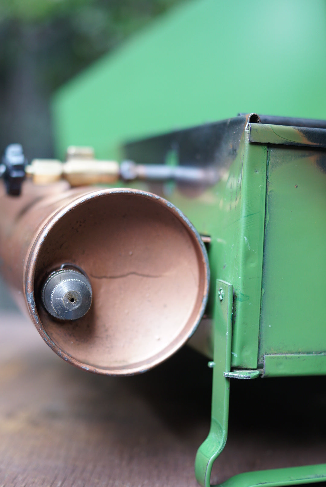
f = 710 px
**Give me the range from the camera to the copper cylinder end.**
Approximately 348 mm.

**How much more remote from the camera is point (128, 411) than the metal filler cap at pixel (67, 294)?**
Approximately 106 mm.

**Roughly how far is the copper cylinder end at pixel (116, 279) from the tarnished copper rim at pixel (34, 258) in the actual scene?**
Approximately 54 mm.

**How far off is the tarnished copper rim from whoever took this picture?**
Approximately 307 mm.

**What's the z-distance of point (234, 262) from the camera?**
Approximately 320 mm.

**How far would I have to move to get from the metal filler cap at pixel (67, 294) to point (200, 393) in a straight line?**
Approximately 169 mm.

